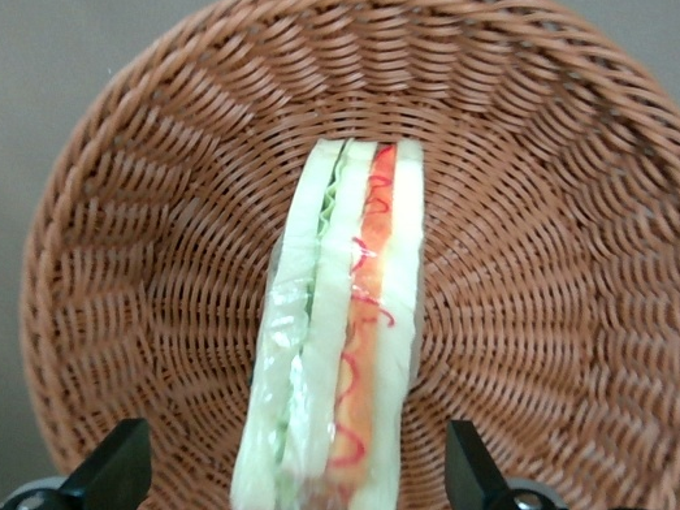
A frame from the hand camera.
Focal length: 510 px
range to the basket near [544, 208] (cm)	24
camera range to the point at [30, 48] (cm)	25
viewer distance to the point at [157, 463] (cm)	24
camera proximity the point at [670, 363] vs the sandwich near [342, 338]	sandwich near [342, 338]
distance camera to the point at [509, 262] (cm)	24
